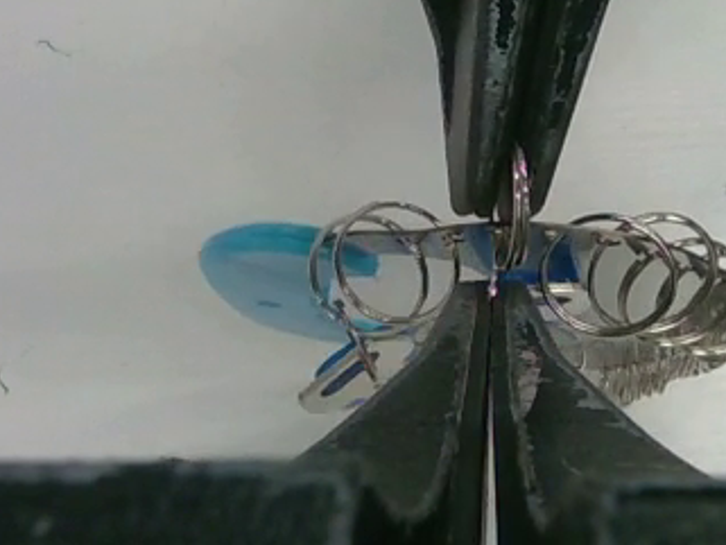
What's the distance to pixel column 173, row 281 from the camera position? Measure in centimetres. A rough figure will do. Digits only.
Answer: 33
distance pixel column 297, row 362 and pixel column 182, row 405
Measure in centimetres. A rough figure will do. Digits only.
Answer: 4
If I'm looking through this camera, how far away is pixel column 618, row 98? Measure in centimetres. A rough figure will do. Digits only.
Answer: 32
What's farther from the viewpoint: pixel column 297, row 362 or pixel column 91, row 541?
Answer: pixel column 297, row 362
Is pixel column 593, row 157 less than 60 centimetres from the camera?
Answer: Yes
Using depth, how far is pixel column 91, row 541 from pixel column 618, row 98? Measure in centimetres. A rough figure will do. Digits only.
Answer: 31
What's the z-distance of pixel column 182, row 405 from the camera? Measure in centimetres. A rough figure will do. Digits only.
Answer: 32
